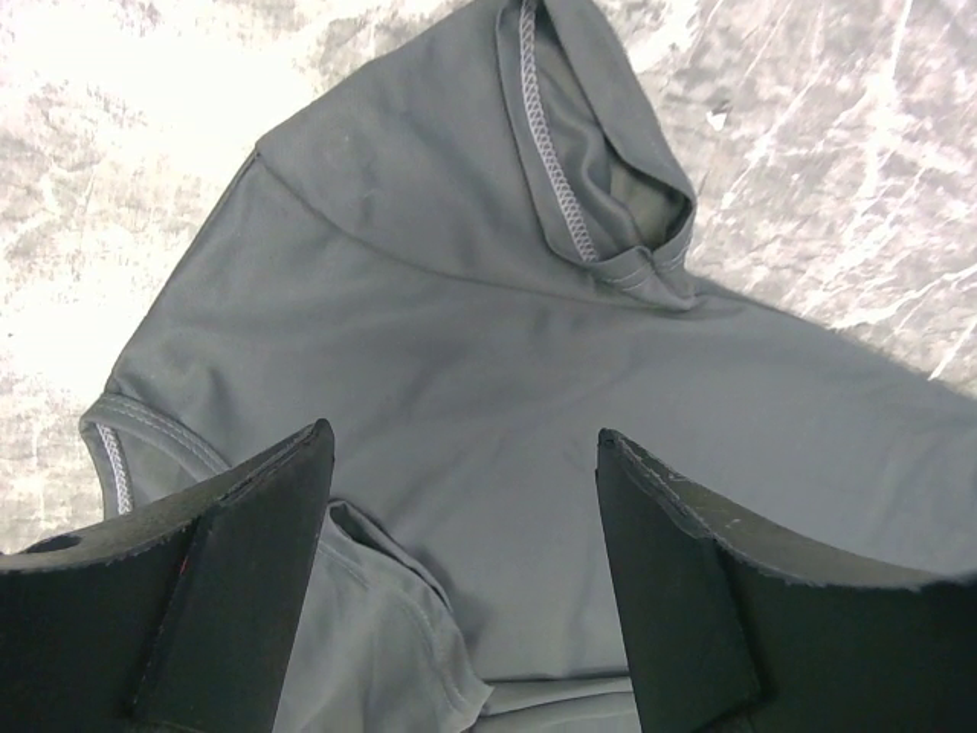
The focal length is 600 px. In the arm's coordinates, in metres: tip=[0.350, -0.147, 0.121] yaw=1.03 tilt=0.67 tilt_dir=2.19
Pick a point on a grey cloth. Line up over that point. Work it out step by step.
Grey cloth: pixel (435, 266)
Spot straight below the gripper: (394, 343)
Gap right in the image: about 0.017 m
Gap up in the image: about 0.031 m
Image right, in the arm's axes = (cos(yaw), sin(yaw)) = (cos(1.03), sin(1.03)) = (0.515, 0.857)
Image up, in the arm's axes = (-sin(yaw), cos(yaw)) = (-0.857, 0.515)
Move = gap right * image right + gap up * image up = 0.017 * (0.515, 0.857) + 0.031 * (-0.857, 0.515) = (-0.018, 0.031) m
Target = tip + move = (0.350, -0.147) + (-0.018, 0.031) = (0.332, -0.116) m
Distance to move = sqrt((-0.018)^2 + 0.031^2) = 0.036 m
Lined up before moving (within 0.02 m)? 0.036 >= 0.02, so no
